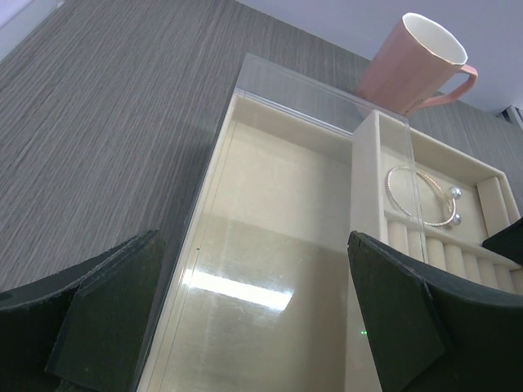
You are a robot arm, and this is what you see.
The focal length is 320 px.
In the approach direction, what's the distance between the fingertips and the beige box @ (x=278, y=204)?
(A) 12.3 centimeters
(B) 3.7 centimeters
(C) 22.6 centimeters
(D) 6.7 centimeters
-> (D) 6.7 centimeters
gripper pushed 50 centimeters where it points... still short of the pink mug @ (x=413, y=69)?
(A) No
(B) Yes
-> (A) No
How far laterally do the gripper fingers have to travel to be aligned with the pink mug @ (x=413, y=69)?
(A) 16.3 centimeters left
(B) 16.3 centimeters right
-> (B) 16.3 centimeters right
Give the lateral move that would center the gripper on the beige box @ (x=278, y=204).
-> 1.6 centimeters right.
